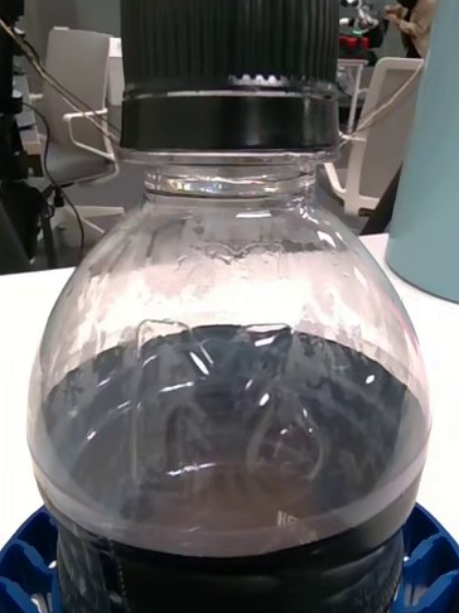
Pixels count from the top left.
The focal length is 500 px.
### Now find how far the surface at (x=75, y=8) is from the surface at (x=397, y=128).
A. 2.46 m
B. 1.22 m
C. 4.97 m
C. 4.97 m

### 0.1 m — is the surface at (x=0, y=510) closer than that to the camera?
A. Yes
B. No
B. No

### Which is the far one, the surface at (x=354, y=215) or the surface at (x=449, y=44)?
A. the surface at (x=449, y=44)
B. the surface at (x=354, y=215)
B. the surface at (x=354, y=215)

